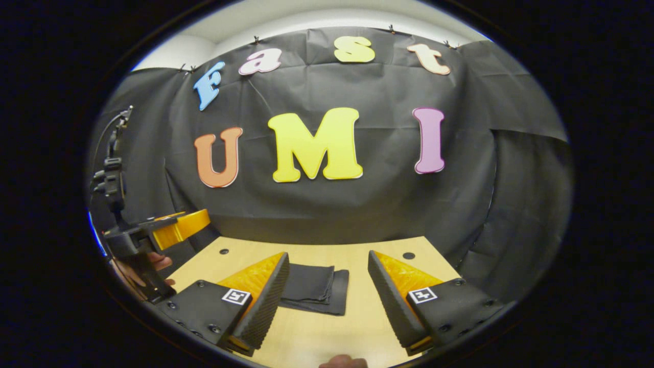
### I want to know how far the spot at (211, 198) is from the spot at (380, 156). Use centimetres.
81.2 centimetres

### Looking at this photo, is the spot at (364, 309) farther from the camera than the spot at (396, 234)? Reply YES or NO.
NO

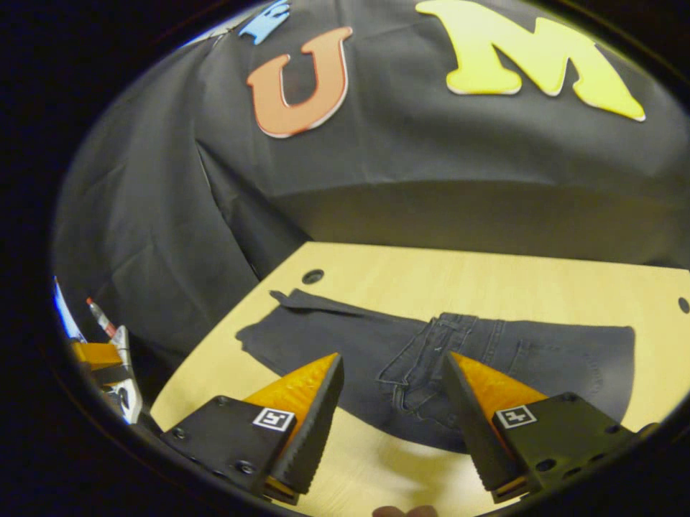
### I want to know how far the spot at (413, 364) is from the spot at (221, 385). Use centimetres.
32.3 centimetres

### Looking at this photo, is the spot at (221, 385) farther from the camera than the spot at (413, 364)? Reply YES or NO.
YES

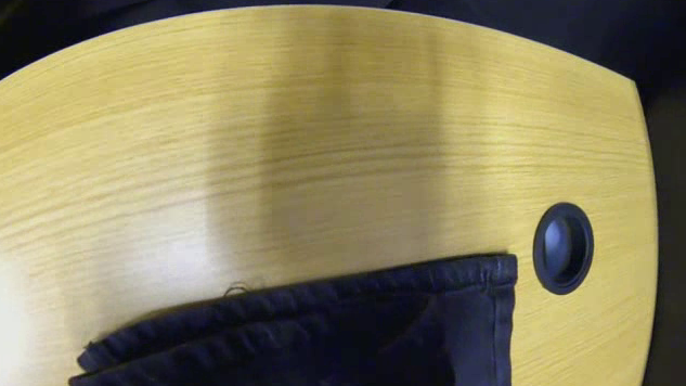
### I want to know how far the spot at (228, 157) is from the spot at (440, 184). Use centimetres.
9.6 centimetres

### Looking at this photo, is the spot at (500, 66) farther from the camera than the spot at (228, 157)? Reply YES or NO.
YES

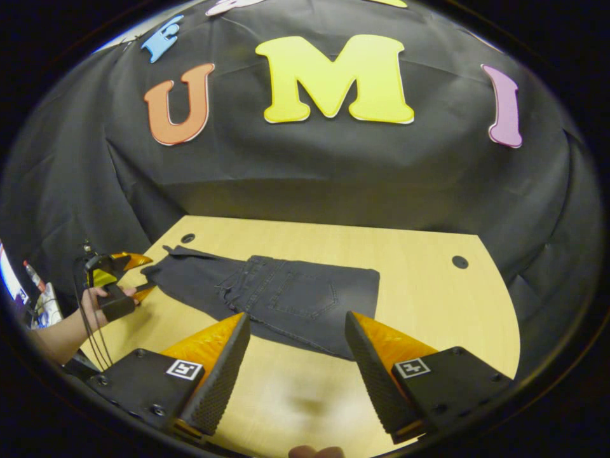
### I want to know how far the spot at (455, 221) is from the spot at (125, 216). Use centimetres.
126.2 centimetres

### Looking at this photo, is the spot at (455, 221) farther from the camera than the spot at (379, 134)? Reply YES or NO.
YES

